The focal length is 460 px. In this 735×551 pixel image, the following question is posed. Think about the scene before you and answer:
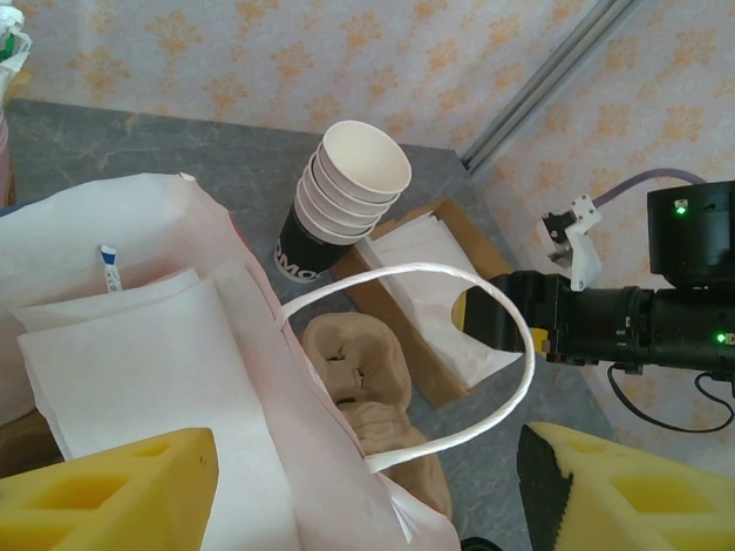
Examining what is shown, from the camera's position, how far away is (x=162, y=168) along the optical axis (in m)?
0.520

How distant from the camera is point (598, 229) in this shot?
72.3 cm

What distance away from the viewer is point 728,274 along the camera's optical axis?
28.9cm

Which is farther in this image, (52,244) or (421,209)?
(421,209)

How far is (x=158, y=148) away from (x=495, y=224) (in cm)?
53.6

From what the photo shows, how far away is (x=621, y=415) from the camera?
702 millimetres

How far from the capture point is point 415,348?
0.504 m

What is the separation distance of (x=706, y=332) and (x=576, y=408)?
0.385 m

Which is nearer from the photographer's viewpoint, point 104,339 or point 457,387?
point 104,339

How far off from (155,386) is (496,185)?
78.4 centimetres

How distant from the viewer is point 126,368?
0.647 ft

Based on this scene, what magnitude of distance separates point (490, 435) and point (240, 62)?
541mm

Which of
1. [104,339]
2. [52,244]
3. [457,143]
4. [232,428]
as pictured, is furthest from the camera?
[457,143]

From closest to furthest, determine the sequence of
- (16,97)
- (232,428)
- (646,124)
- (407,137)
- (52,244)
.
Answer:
(52,244)
(232,428)
(16,97)
(646,124)
(407,137)

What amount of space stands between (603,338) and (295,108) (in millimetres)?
503

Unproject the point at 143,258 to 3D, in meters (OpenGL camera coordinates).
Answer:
(-0.103, 0.008, -0.209)

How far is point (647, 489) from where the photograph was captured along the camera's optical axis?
70mm

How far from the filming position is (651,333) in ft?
1.048

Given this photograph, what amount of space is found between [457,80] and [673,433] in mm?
603

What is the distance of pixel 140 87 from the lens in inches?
21.20

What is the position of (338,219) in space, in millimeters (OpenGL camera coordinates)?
(-27, 51, -428)

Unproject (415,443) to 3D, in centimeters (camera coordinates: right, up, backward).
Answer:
(4.3, -15.0, -41.1)

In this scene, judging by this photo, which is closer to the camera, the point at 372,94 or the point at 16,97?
the point at 16,97
